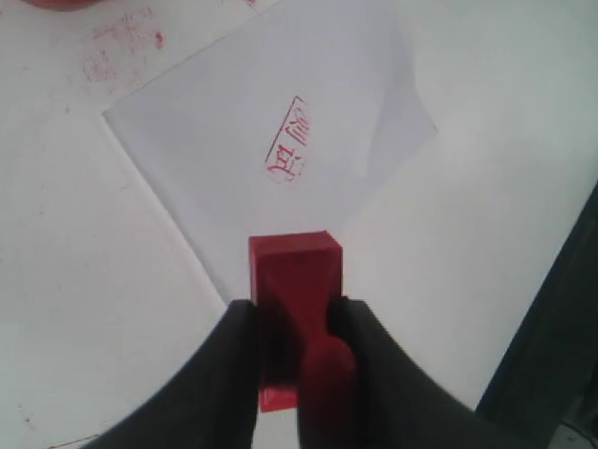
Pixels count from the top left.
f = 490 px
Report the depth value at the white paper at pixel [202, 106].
It's roughly 194 mm from the lens.
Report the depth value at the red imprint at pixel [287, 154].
It's roughly 220 mm from the lens.
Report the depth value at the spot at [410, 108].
It's roughly 265 mm from the lens.
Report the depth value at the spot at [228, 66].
It's roughly 200 mm from the lens.
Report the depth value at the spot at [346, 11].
It's roughly 235 mm from the lens.
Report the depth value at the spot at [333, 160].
It's roughly 236 mm from the lens.
